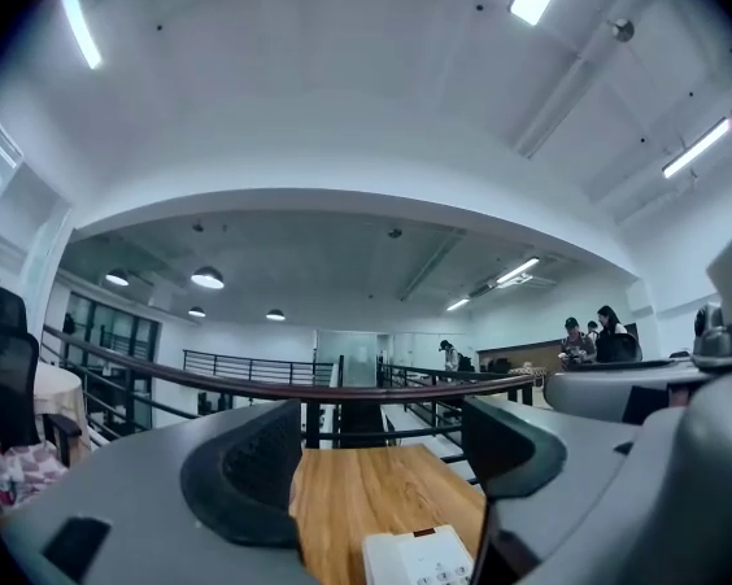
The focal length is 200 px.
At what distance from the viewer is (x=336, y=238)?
3.942 metres

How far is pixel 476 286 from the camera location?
219.13 inches

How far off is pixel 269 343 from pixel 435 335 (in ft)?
19.226

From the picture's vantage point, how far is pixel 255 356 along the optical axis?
19.246 ft

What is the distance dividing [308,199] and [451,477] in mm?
1627

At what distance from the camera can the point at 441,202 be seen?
126.4cm

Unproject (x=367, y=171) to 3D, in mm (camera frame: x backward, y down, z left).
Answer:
(-1315, -882, -4)

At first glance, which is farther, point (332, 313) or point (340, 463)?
point (332, 313)

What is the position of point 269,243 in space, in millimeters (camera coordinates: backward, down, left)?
(-4008, -1074, 2090)

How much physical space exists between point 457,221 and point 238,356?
711.7 cm

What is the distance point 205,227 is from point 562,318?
8.095 metres

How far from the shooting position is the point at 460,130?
1.707 metres

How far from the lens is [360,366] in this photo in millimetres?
6824

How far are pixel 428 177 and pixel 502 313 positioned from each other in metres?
5.792

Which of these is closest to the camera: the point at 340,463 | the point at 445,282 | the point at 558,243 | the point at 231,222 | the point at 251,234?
the point at 340,463

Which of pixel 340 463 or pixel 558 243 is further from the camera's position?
pixel 558 243

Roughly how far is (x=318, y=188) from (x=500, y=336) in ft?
21.609

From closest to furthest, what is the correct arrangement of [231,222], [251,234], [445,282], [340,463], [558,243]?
[340,463] → [558,243] → [231,222] → [251,234] → [445,282]

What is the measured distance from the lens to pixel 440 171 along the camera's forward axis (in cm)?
141.4

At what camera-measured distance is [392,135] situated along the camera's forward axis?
1.538 metres

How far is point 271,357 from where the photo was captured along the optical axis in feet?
19.591

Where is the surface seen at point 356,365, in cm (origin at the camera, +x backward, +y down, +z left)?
(-682.1, 263.4, 37.6)

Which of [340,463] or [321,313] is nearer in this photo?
[340,463]
